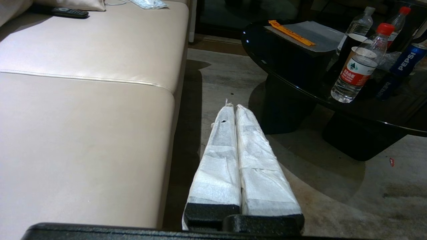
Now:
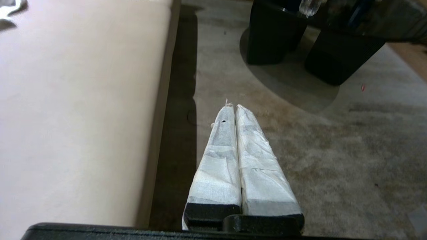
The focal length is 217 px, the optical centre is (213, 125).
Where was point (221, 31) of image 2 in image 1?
[228, 92]
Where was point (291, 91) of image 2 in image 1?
[312, 169]
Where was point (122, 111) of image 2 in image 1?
out of view
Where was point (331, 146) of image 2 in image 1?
out of view
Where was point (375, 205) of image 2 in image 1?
out of view
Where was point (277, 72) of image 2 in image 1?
[292, 144]
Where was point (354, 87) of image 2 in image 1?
[382, 161]
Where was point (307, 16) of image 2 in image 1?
[342, 104]
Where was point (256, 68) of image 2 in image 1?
[268, 138]
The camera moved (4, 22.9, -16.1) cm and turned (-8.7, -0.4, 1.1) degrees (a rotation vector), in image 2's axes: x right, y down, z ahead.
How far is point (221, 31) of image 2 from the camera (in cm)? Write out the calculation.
Match in image 1: (228, 92)
Lens distortion: small
Corrected for the turn = (228, 92) rotated by (8.7, 0.4, -1.1) degrees = (229, 57)
Disparity in y = 57 - 31 = 26 px
Pixels from centre = 57 - 125 = -68 px
Depth = (focal length * move down - pixels from centre * move ahead) / disparity = (217 * 22.9 - (-68) * (-16.1)) / 26 = (4969.3 - 1094.8) / 26 = 3874.5 / 26 = 149.0 cm
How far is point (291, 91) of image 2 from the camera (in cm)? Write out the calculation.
Match in image 1: (312, 169)
Lens distortion: small
Corrected for the turn = (312, 169) rotated by (8.7, 0.4, -1.1) degrees = (313, 134)
Disparity in y = 134 - 91 = 43 px
Pixels from centre = 134 - 125 = 9 px
Depth = (focal length * move down - pixels from centre * move ahead) / disparity = (217 * 22.9 - 9 * (-16.1)) / 43 = (4969.3 - (-144.9)) / 43 = 5114.2 / 43 = 118.9 cm
